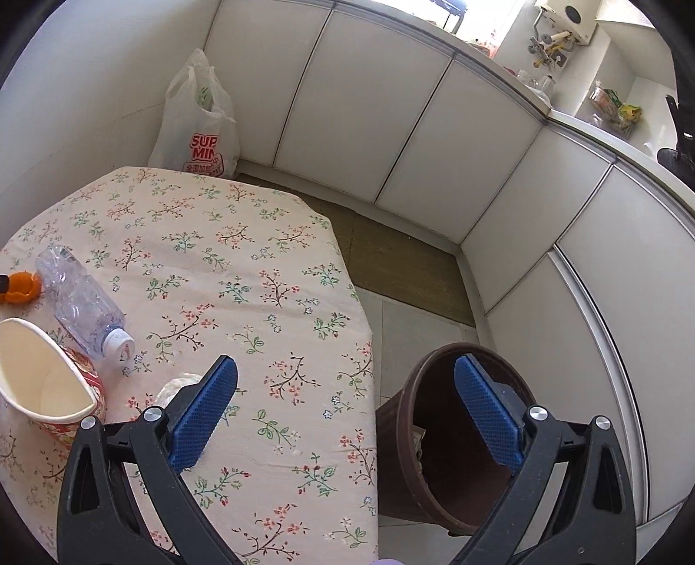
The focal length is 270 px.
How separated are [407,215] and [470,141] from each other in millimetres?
375

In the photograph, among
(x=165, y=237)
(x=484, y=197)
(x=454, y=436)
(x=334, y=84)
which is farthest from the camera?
(x=484, y=197)

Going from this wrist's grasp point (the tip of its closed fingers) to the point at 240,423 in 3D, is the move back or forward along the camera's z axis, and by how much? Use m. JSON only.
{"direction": "forward", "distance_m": 0.068}

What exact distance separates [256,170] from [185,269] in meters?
0.757

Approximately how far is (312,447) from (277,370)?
0.271 feet

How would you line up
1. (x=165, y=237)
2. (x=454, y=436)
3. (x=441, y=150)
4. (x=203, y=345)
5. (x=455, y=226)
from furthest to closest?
(x=455, y=226), (x=441, y=150), (x=454, y=436), (x=165, y=237), (x=203, y=345)

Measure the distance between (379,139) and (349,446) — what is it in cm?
85.4

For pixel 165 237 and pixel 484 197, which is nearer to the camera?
pixel 165 237

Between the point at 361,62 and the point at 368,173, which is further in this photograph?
the point at 368,173

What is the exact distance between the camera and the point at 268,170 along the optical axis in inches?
35.32

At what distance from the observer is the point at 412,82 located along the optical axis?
2.092 ft

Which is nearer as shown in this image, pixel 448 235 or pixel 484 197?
pixel 484 197

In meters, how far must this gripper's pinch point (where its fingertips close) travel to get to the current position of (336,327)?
0.185

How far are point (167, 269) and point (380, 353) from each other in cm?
50.8

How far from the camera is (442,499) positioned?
338 mm

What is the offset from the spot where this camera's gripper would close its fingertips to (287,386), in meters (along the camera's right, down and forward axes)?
(-0.058, 0.061, 0.110)

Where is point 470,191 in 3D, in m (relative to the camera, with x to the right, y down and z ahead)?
(0.453, -0.340, 0.873)

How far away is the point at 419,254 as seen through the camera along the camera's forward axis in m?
1.006

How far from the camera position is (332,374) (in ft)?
0.878

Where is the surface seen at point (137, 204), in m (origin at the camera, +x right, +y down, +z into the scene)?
(-0.325, -0.123, 0.308)

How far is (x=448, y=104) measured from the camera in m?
0.671

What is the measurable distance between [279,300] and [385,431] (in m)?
0.196

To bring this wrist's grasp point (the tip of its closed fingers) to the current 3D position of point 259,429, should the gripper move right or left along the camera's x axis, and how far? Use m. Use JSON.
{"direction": "left", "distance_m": 0.078}

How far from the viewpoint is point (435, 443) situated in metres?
0.448

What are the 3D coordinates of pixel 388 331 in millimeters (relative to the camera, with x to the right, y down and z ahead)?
(107, 125, 694)

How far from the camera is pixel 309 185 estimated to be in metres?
0.939

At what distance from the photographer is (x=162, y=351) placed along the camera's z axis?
206mm
